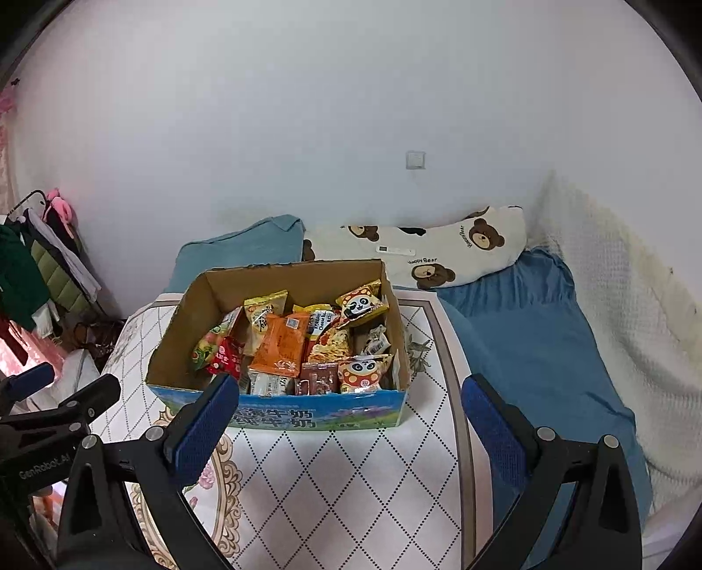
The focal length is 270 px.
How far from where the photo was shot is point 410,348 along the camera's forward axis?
1.457 feet

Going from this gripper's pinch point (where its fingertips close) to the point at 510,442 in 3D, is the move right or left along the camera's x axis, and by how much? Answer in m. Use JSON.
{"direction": "right", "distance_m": 0.051}

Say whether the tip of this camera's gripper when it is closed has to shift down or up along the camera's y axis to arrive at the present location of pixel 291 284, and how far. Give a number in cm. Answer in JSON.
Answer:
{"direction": "up", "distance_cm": 6.0}

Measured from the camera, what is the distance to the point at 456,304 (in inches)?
38.27

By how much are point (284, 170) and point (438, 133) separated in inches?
26.72

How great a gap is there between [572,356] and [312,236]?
118.7 centimetres

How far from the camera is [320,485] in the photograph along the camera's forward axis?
286mm

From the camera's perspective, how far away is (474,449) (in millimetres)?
298

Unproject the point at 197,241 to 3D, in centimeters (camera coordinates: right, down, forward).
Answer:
(-81.5, -29.9, 126.7)

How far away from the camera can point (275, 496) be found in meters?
0.276

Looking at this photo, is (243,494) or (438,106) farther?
(438,106)

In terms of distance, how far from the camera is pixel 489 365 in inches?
15.67

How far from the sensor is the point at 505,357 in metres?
0.767

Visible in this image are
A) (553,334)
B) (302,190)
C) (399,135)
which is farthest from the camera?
(302,190)

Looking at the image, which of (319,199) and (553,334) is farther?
(319,199)

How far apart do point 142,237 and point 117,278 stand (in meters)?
0.527

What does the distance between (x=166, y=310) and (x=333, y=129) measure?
0.903 meters

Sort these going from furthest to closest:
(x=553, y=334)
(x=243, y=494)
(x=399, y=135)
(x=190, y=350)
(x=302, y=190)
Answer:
(x=302, y=190) → (x=399, y=135) → (x=553, y=334) → (x=190, y=350) → (x=243, y=494)

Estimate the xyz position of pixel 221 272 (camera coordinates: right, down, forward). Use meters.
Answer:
(-0.232, -0.045, 0.453)

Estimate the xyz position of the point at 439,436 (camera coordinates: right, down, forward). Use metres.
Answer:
(0.124, 0.191, 0.322)

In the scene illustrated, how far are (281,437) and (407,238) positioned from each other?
3.303 feet

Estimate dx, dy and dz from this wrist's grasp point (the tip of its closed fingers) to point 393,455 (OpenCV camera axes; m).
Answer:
(0.057, 0.173, 0.183)

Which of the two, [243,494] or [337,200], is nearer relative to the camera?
[243,494]

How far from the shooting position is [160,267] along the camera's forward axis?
1.368 m

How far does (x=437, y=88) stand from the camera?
0.804 metres

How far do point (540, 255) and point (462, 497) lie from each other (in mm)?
1193

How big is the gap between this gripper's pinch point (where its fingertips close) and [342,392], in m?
0.219
